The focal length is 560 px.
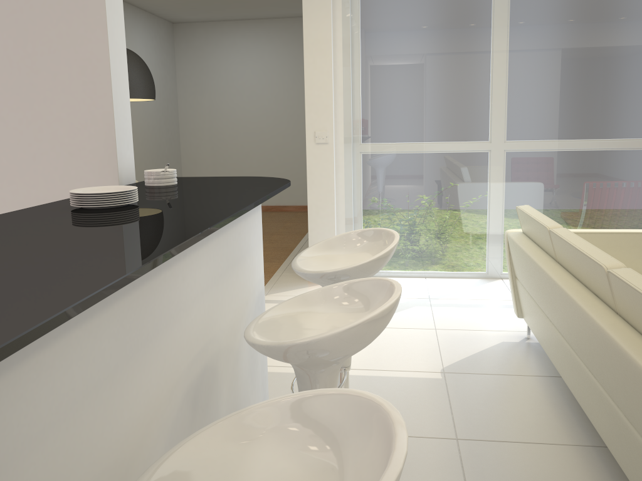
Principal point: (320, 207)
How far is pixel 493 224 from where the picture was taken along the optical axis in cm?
510

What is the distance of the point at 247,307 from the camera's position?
2.14 metres

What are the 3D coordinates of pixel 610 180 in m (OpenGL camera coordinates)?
(2.57, 0.24, -4.92)

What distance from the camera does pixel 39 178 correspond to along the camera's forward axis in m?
2.47

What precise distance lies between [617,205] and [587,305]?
3239mm

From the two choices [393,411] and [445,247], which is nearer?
[393,411]

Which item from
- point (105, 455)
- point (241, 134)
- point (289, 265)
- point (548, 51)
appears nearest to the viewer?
point (105, 455)

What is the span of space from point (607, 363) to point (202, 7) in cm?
764

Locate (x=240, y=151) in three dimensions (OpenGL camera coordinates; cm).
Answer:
(-137, 95, -947)

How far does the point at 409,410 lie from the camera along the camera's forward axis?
2843mm

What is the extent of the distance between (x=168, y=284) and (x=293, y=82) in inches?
319

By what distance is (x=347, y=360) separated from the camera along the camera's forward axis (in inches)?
90.8

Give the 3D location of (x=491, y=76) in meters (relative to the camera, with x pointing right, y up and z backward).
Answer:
(1.51, 1.16, -4.92)

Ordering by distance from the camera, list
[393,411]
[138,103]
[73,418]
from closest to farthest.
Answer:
[393,411] < [73,418] < [138,103]

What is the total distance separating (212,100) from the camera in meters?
9.39

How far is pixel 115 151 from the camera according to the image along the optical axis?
2.40m

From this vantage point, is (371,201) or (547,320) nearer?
(547,320)

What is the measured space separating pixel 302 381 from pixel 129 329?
1.79ft

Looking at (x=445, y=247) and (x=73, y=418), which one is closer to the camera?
(x=73, y=418)

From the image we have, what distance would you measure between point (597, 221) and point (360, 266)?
3746 millimetres

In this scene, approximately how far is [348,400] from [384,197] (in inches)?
169

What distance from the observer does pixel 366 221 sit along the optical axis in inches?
207

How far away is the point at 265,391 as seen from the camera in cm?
243
